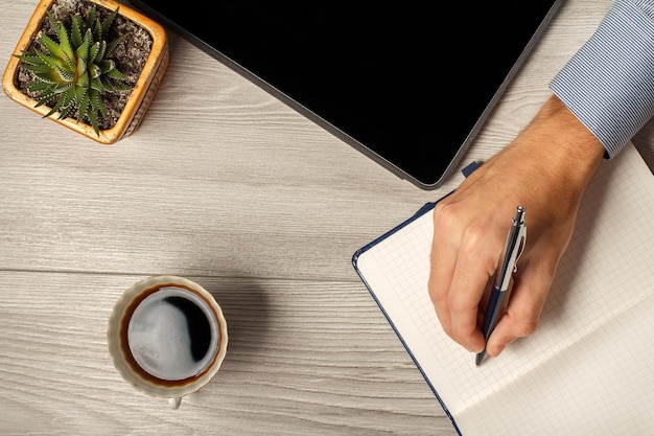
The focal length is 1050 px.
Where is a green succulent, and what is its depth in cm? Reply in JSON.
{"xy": [75, 68], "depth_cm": 82.0}
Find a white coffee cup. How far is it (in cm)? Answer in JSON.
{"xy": [167, 337], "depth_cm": 85.8}
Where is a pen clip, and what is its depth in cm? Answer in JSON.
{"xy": [520, 246], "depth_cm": 71.5}
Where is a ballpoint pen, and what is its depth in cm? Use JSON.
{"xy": [505, 277], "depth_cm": 72.6}
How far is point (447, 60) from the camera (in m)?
0.85
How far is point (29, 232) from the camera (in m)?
0.88
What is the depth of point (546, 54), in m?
0.86
